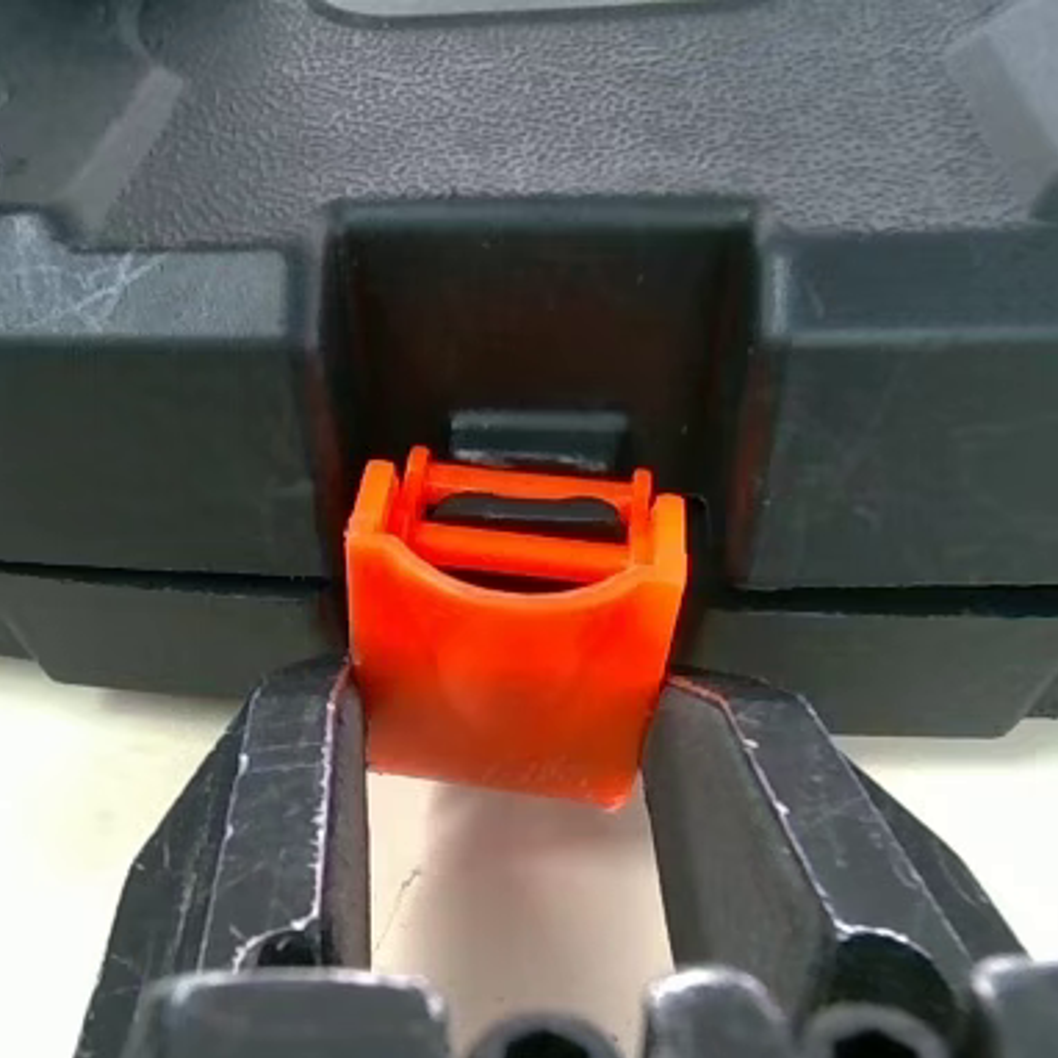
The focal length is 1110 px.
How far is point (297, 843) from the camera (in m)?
0.068
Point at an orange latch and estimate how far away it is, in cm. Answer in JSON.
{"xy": [513, 677], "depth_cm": 9.4}
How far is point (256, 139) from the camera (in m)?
0.095
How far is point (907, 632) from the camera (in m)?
0.102
